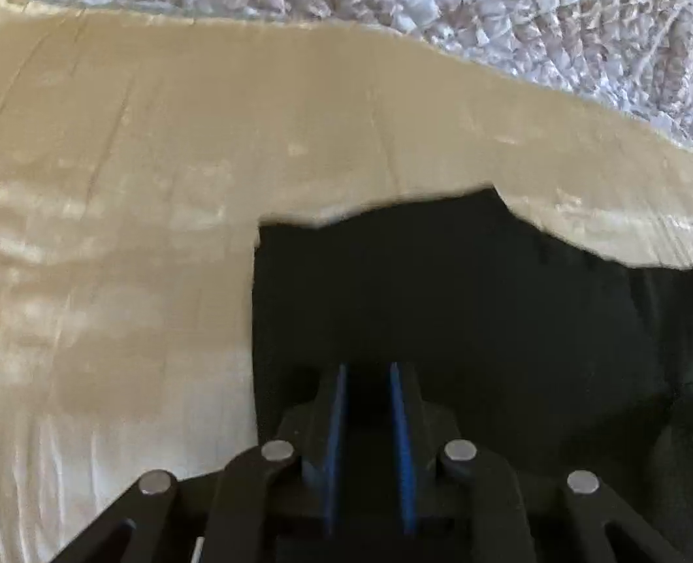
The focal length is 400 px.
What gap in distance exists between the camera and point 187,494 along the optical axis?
70 mm

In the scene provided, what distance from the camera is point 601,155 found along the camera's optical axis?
297mm

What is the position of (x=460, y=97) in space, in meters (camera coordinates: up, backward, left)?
(0.137, -0.269, -0.084)

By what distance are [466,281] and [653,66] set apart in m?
0.587

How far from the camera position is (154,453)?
110 millimetres

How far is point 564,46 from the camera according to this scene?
0.407 m

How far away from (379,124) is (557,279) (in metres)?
0.133

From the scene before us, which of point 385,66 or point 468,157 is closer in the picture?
point 468,157

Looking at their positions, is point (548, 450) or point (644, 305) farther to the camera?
point (644, 305)

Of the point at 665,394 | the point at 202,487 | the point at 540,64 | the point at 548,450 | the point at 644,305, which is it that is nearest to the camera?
the point at 202,487

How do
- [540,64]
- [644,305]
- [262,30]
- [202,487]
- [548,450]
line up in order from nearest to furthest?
1. [202,487]
2. [548,450]
3. [644,305]
4. [262,30]
5. [540,64]

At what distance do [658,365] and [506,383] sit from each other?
0.367ft

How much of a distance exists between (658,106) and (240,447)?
2.470 feet

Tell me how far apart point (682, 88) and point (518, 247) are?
0.622 m

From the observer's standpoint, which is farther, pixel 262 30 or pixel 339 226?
pixel 262 30

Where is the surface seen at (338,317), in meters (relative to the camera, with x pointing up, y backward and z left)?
(-0.013, -0.148, 0.003)

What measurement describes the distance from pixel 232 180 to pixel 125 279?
68 millimetres

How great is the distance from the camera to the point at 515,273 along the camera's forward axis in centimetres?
17.6

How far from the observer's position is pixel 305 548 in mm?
103

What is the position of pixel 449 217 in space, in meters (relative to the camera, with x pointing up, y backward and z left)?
(0.030, -0.182, -0.048)

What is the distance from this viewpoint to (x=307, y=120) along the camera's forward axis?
0.211 meters

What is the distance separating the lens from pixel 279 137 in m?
0.199

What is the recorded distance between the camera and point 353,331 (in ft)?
0.479
